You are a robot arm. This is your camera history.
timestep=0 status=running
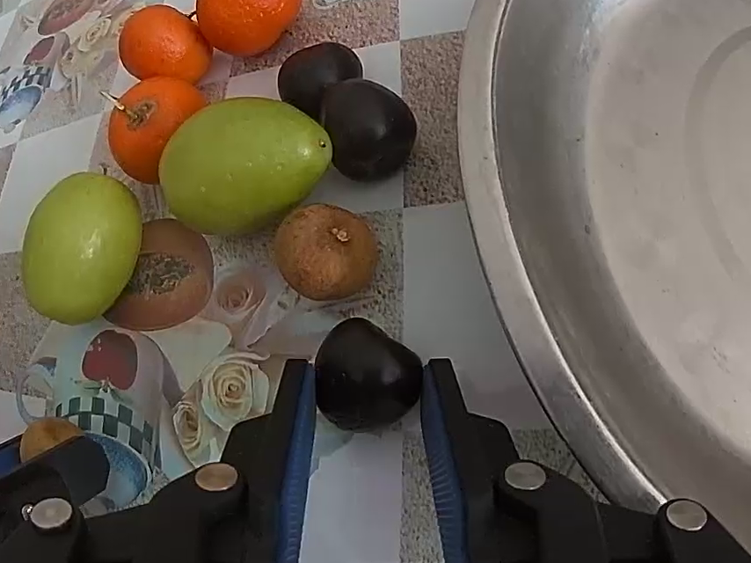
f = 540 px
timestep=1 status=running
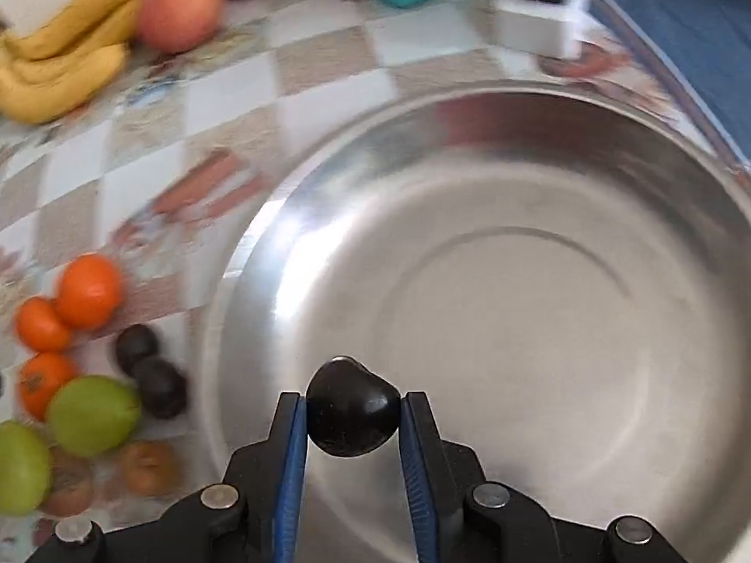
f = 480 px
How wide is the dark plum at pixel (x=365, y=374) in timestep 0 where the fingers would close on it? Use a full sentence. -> The physical width of the dark plum at pixel (x=365, y=374) in timestep 0 comes out to 2.6 cm.
